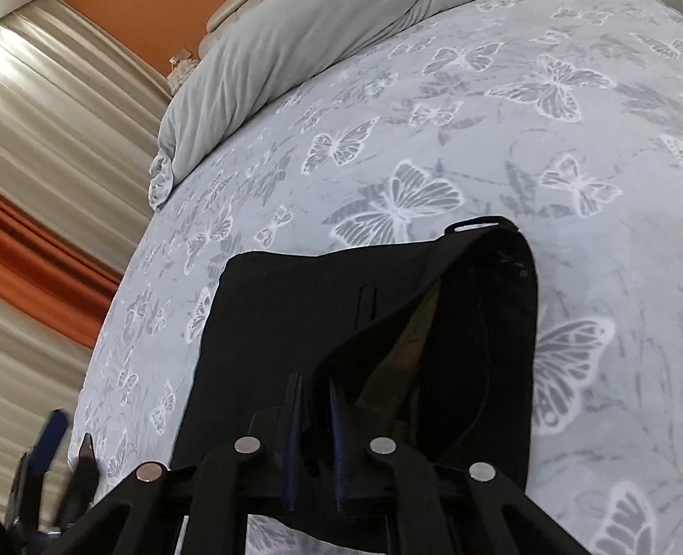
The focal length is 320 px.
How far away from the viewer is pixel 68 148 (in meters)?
1.167

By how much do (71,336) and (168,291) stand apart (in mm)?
1074

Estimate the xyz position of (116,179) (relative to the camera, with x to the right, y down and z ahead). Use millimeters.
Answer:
(-1235, -577, 1414)

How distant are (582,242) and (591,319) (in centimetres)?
5.6

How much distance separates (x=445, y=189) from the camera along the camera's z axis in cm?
27.5

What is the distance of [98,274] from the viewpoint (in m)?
1.236

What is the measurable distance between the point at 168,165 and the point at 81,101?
1.208 metres

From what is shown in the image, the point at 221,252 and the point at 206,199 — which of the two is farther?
the point at 206,199

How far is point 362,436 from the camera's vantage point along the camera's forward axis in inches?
3.23

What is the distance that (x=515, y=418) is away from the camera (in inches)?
5.70

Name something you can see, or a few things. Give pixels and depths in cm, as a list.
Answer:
- bed (580, 221): 18.2 cm
- pants (297, 336): 25.3 cm

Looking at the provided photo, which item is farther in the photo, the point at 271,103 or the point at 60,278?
the point at 60,278

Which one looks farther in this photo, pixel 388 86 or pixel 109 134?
pixel 109 134

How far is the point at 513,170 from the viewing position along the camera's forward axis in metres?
0.240

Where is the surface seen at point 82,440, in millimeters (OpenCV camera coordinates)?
(-607, 377, 501)

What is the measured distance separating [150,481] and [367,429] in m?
0.061

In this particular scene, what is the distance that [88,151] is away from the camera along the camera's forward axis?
126.9 centimetres

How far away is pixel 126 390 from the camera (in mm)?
455
